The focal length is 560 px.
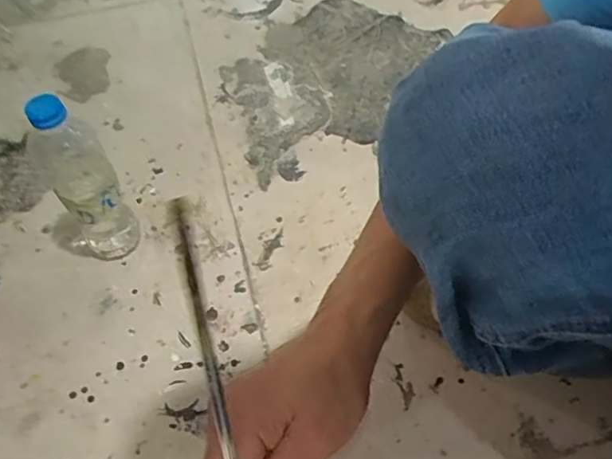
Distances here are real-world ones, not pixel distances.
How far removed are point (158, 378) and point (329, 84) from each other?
463mm

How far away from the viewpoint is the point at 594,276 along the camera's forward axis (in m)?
0.20

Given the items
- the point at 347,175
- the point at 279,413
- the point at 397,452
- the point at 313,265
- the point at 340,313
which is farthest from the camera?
the point at 347,175

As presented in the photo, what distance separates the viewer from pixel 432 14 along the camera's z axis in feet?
2.94

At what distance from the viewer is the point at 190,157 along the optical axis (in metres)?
0.74

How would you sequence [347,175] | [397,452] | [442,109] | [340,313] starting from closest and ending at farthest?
[442,109], [340,313], [397,452], [347,175]

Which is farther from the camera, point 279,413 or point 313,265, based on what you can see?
point 313,265

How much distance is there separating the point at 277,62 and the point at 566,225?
0.70m

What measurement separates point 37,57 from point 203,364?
57.6cm

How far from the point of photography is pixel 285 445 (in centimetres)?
28.5

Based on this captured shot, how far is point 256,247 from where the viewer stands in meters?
0.67

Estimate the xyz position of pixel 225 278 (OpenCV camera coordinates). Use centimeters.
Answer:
(-9.3, 5.6, 64.6)

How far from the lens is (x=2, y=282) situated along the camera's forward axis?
64.4cm

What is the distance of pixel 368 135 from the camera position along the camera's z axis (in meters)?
0.76

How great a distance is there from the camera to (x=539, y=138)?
0.609 feet

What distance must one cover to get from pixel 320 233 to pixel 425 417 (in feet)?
0.79

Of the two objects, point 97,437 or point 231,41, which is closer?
point 97,437

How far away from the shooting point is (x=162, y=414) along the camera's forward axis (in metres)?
0.57

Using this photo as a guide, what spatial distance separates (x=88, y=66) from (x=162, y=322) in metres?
0.44

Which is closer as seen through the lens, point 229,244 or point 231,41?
point 229,244

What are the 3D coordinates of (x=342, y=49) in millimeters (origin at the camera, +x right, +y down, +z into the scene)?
(53, -265, 835)

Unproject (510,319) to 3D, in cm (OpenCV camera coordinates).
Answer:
(8.3, 3.7, 22.6)

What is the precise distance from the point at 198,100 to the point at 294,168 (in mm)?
197
